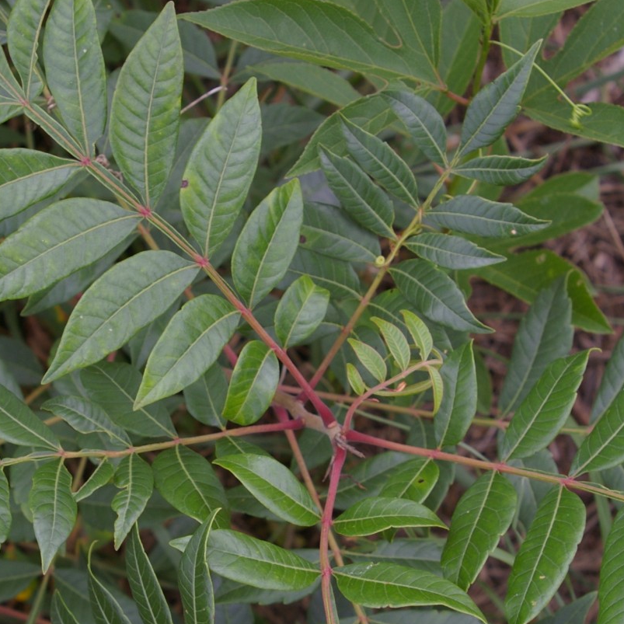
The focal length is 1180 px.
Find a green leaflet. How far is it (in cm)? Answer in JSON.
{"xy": [307, 34], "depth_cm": 39.8}
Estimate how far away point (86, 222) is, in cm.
35.0
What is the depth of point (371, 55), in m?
0.407
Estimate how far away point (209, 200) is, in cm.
35.1
